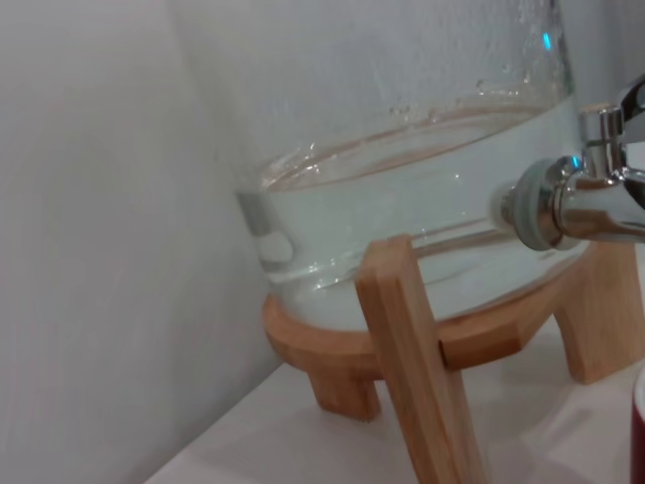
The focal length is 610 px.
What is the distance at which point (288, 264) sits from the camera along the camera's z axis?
0.25 metres

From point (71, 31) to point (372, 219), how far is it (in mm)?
224

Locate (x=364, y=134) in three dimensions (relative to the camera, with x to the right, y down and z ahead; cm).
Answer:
(1.7, -3.9, 21.5)

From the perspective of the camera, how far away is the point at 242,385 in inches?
17.39

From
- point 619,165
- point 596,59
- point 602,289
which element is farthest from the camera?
point 596,59

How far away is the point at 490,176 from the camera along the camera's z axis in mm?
216

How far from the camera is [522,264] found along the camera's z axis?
8.99 inches

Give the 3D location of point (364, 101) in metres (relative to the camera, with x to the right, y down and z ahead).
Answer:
(0.017, -0.050, 0.213)

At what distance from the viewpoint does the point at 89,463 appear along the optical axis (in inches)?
13.89

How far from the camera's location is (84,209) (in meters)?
0.35

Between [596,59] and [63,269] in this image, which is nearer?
[63,269]

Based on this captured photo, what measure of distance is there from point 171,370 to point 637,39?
3.440 feet

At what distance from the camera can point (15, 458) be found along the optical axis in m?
0.32

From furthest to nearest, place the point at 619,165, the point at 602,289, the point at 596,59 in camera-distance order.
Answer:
the point at 596,59
the point at 602,289
the point at 619,165

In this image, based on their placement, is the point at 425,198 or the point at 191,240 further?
the point at 191,240

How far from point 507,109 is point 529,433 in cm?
17.7

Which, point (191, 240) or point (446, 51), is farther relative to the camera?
point (191, 240)

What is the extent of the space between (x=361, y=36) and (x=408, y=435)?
5.23 inches

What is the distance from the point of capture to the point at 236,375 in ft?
1.44

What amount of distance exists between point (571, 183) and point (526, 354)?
0.19 meters

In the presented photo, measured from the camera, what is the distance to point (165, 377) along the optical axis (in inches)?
15.46

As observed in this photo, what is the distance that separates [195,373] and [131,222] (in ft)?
0.36

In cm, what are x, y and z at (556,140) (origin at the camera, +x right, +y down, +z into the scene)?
(8.5, -3.7, 21.7)
